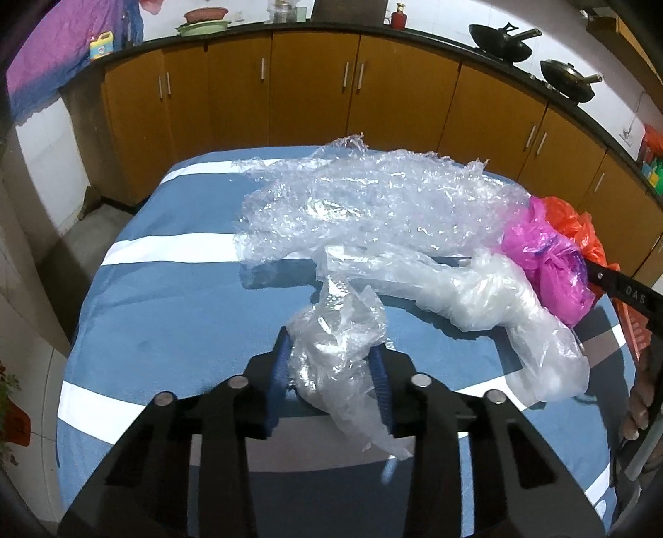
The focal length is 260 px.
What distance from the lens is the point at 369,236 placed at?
0.136m

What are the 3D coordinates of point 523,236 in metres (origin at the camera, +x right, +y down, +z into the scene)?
(0.143, -0.024, 0.150)

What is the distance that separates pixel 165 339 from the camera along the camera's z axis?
0.122 m

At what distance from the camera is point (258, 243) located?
0.437ft

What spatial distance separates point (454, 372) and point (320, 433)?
3.23 inches

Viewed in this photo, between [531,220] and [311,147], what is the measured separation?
25.9cm

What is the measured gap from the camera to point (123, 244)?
165 mm

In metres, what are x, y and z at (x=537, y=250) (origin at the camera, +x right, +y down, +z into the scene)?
(0.152, -0.013, 0.143)

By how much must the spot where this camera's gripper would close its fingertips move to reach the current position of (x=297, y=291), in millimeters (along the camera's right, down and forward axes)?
(-21, -21, 26)

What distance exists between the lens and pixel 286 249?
13.2 centimetres

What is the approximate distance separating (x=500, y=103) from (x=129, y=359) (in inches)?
43.99

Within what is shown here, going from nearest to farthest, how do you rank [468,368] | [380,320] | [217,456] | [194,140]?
[217,456]
[380,320]
[468,368]
[194,140]

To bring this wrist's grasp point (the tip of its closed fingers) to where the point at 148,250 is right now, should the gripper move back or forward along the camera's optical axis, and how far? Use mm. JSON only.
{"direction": "forward", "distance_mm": 33}

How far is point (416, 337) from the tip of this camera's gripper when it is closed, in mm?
52

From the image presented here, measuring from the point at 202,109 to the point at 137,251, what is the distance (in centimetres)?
123.4

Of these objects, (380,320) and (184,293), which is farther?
(184,293)

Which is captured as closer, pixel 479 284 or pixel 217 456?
pixel 217 456

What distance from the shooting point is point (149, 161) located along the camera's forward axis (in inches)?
33.36

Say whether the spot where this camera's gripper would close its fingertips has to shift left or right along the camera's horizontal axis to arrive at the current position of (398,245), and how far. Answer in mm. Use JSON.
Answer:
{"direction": "right", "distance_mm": 38}

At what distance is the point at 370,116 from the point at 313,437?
3.396 feet

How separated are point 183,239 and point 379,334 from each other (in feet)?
0.528

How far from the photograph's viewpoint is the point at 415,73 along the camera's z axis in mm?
682

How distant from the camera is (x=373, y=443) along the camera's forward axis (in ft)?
0.319

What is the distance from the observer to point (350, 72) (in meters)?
0.755

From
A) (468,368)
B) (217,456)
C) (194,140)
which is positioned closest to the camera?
(217,456)

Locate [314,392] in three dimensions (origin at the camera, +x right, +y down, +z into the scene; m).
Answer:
(-0.008, 0.055, 0.103)

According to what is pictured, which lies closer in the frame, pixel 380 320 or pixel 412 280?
pixel 380 320
